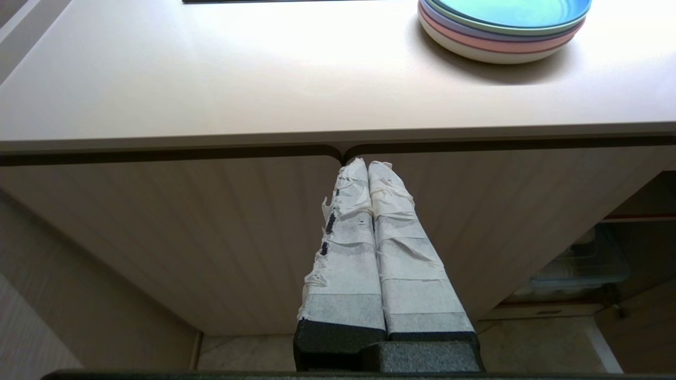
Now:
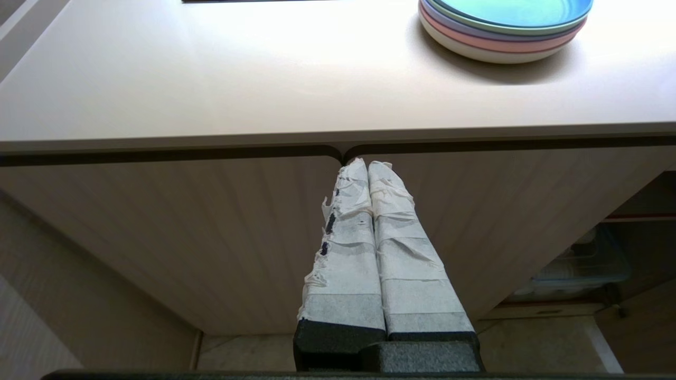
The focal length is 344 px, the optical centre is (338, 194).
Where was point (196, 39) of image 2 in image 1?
[196, 39]
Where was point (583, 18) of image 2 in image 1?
[581, 18]
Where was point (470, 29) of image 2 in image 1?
[469, 29]
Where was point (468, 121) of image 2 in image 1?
[468, 121]
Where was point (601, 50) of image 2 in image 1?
[600, 51]
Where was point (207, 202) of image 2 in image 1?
[207, 202]
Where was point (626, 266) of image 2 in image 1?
[625, 267]
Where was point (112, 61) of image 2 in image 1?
[112, 61]
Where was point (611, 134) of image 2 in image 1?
[610, 134]
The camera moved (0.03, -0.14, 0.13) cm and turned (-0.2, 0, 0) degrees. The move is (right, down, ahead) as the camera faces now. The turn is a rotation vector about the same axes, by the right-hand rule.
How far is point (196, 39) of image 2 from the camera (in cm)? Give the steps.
Match in image 1: (196, 39)
Lens distortion: small
Without the rotation = (196, 39) rotated by (0.2, 0, 0) degrees = (196, 38)
Disparity in y = 38 - 39 = -1 px, too small to triangulate
Estimated depth ≈ 44.6 cm
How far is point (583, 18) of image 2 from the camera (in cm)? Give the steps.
Match in image 1: (581, 18)
Lens distortion: small
Without the rotation = (581, 18) rotated by (0.2, 0, 0) degrees = (581, 16)
Disparity in x = 581 - 583 = -2 px, too small to triangulate
Estimated depth ≈ 36.6 cm
